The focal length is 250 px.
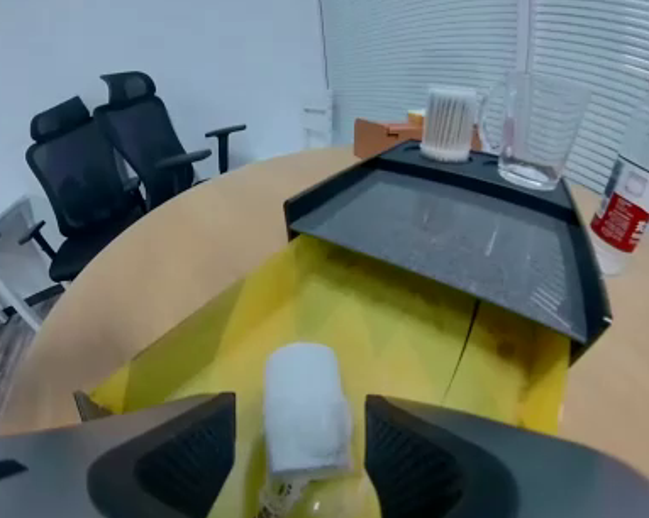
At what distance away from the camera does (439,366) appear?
0.504 ft

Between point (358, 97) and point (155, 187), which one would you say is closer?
point (155, 187)

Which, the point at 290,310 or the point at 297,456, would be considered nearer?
the point at 297,456

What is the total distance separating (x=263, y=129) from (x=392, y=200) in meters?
1.636

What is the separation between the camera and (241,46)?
121.1 centimetres

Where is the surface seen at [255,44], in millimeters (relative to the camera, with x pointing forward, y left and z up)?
(1236, 383, 1280)

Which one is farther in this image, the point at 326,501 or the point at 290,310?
the point at 290,310

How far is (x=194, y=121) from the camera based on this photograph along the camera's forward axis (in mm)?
1330

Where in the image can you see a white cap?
(307, 413)

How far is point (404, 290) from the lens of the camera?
8.19 inches

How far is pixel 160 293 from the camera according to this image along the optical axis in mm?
226

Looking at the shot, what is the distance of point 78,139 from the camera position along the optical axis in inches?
38.04

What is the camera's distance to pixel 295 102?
155.0cm

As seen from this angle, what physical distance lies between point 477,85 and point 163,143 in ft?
4.595

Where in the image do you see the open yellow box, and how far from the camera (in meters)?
(410, 305), 0.195 meters

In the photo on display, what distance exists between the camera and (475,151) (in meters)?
0.284

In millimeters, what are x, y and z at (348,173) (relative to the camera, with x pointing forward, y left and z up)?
(232, -23, 80)

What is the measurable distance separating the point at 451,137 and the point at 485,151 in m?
0.058

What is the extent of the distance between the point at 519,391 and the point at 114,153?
175.0cm
